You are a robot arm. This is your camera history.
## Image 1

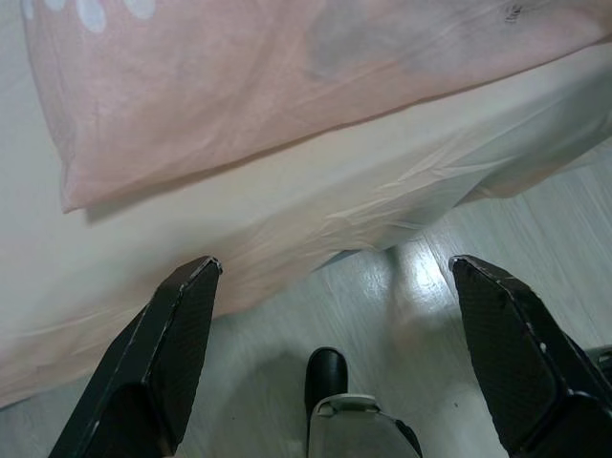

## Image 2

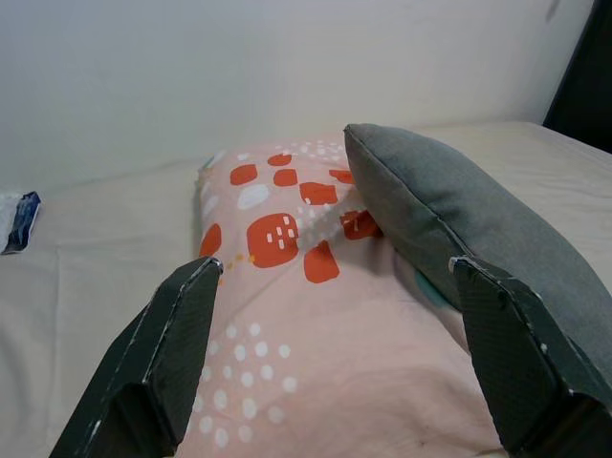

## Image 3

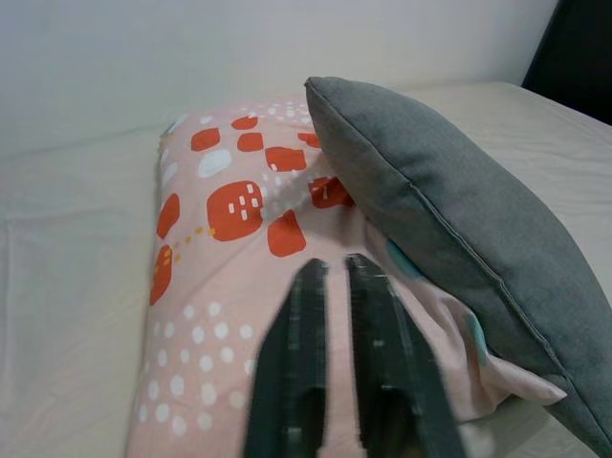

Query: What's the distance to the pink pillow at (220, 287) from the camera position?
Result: 358 mm.
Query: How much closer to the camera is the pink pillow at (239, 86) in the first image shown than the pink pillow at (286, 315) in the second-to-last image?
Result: 197 mm.
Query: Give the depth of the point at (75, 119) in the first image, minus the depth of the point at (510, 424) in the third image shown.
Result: -229 mm.
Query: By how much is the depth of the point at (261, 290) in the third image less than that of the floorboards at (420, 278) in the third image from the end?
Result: 326 mm.
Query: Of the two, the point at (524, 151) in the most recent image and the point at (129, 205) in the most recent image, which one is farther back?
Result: The point at (524, 151) in the most recent image.
